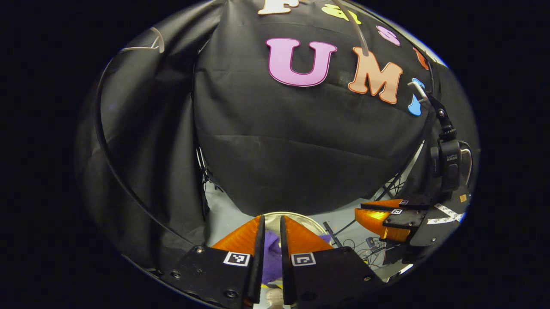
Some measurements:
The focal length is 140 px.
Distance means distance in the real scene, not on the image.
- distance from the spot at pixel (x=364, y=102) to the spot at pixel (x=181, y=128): 84cm
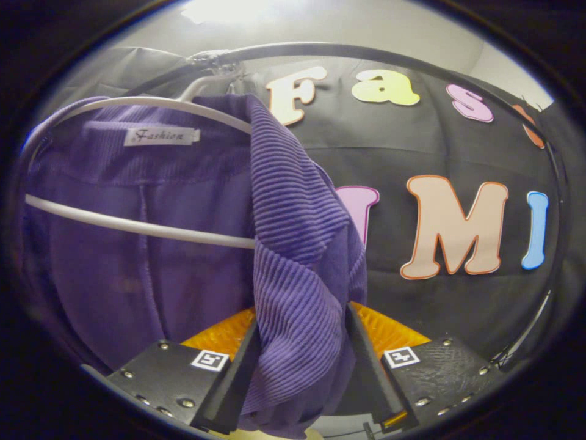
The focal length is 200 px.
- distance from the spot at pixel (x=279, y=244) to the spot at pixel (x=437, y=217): 50cm
